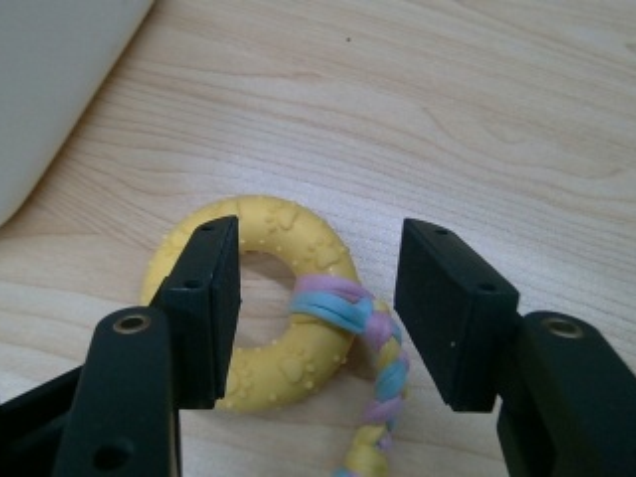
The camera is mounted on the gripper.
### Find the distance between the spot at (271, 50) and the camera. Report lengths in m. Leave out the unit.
0.184

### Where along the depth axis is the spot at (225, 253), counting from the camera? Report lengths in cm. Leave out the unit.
8.7

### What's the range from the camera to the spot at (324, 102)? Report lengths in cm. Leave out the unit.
17.6

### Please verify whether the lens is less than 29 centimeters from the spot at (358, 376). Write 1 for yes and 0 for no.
1

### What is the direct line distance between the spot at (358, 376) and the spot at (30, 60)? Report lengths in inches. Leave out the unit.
5.7

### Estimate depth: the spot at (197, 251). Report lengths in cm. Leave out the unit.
8.5

